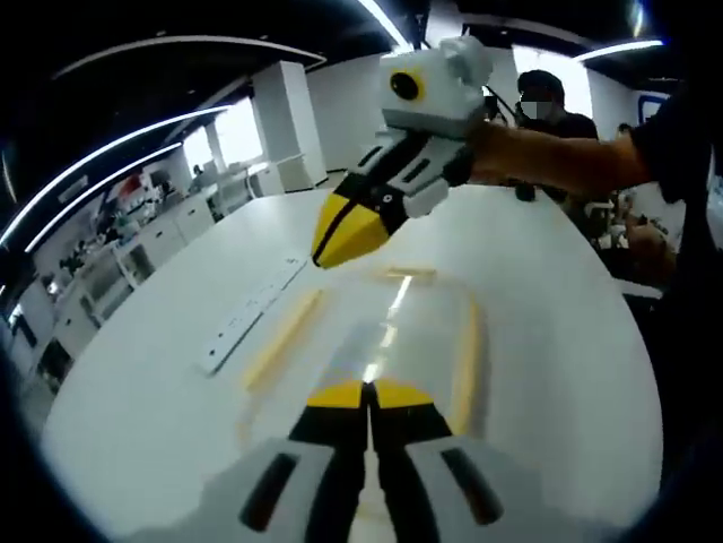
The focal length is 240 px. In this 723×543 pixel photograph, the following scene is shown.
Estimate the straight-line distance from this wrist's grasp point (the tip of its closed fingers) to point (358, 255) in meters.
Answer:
0.067

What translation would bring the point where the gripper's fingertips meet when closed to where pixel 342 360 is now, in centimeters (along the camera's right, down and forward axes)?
(-2.2, 4.8, 12.5)

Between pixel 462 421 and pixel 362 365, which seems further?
pixel 362 365

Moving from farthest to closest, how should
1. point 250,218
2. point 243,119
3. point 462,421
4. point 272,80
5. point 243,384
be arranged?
point 243,119, point 272,80, point 250,218, point 243,384, point 462,421

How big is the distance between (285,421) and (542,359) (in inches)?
10.92

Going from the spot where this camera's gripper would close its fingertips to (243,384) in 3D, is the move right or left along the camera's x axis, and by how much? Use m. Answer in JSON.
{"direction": "left", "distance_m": 0.142}

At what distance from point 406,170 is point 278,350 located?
0.248 m

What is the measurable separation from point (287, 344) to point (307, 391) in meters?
0.077

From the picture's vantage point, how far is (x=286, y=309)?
336mm

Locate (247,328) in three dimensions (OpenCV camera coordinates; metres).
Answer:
(-0.171, 0.084, 0.310)

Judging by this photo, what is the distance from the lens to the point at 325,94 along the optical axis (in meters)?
3.914

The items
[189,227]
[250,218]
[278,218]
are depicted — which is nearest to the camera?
[278,218]

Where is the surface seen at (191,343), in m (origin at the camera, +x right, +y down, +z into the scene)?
(-0.281, 0.117, 0.296)

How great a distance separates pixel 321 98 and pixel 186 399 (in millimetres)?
5375

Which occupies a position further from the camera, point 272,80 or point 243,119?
point 243,119

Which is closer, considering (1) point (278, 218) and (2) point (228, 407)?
(2) point (228, 407)

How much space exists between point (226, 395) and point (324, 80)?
545.5cm

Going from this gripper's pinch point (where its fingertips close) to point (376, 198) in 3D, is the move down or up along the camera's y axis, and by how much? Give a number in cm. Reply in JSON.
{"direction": "up", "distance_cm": 9.7}

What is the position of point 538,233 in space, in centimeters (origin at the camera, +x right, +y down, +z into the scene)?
(35.6, -7.6, 39.1)

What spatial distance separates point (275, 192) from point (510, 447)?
329.8 cm

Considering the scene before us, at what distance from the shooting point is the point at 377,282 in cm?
35.3

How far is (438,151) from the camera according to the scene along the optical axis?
0.147 m

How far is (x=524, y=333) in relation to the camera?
0.226 metres

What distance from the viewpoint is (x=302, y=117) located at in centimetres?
377.4

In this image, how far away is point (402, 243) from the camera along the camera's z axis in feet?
1.423

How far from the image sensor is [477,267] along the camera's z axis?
0.342m

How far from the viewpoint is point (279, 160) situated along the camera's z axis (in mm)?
4142
